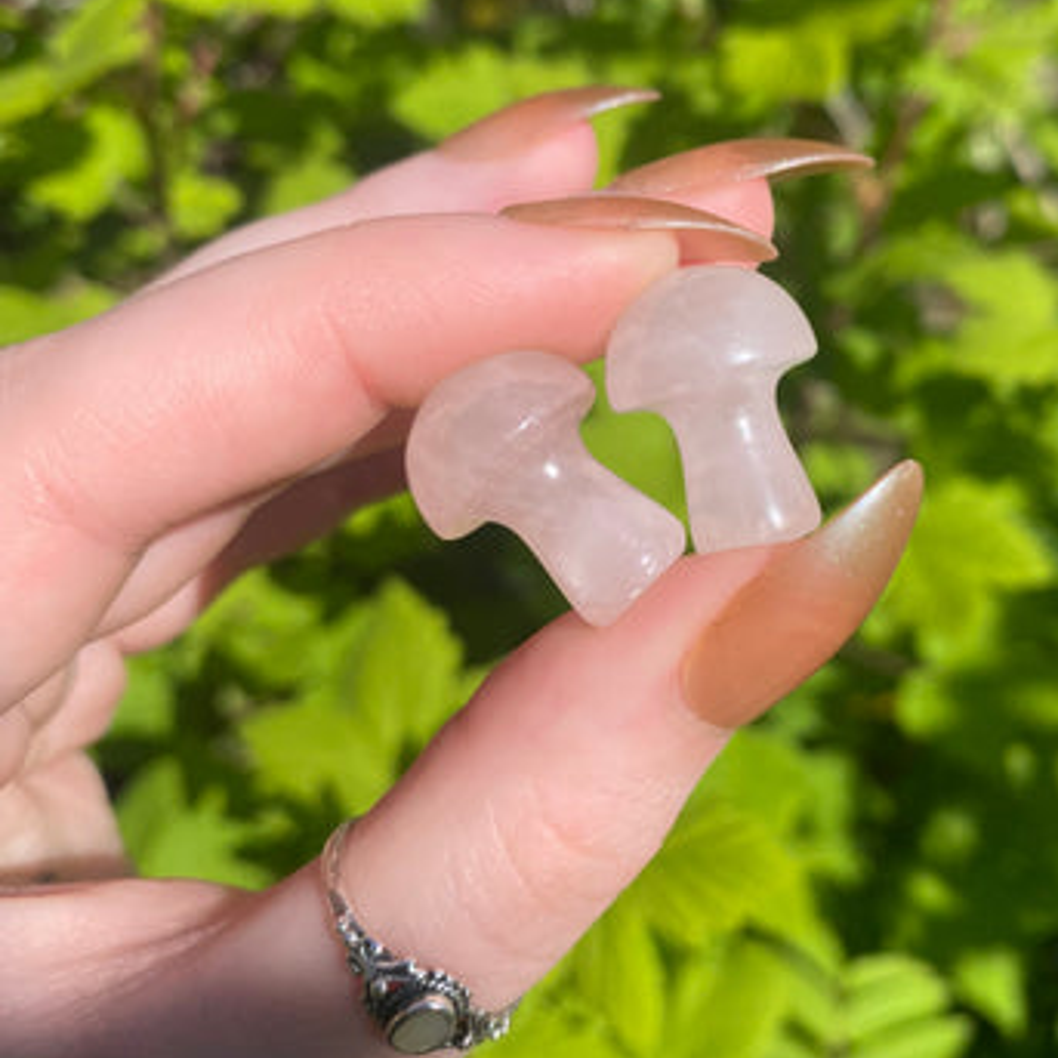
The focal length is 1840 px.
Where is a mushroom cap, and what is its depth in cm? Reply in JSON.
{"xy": [704, 334], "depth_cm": 13.3}
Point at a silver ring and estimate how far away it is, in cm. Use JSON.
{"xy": [405, 982], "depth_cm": 12.7}
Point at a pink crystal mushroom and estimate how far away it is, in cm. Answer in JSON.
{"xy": [720, 396], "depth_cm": 13.4}
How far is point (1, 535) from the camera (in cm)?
13.3
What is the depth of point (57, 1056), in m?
0.127
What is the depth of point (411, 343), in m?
0.146
